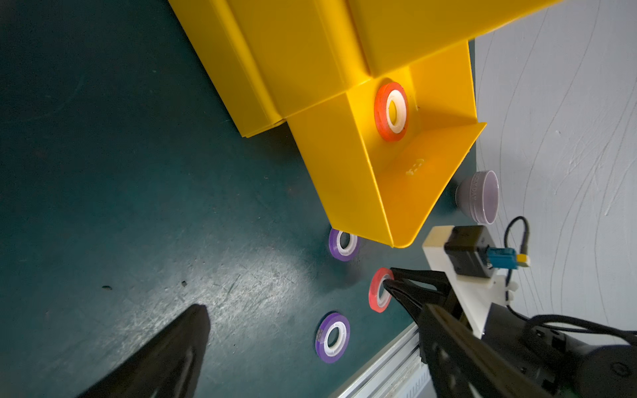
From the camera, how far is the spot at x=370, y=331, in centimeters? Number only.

33.7

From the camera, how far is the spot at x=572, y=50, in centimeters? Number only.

49.4

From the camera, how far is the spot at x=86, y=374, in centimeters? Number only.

14.9

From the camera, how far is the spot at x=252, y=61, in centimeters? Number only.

14.0

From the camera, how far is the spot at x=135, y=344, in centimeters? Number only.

16.5

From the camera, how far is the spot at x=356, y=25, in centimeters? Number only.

9.0

